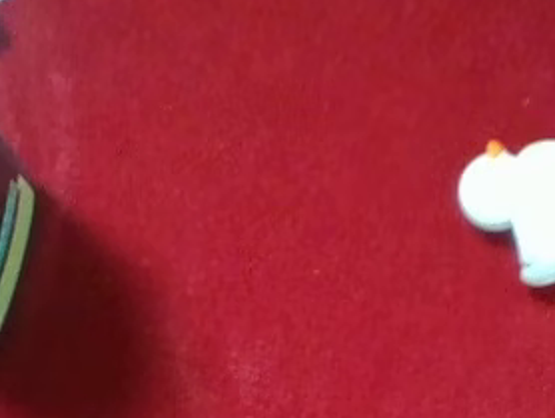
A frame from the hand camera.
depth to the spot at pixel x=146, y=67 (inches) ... 18.1
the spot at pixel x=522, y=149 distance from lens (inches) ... 18.2
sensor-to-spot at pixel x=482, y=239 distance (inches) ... 17.9
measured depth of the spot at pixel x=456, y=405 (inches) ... 17.4
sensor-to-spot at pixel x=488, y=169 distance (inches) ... 17.2
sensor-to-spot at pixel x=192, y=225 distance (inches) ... 17.7
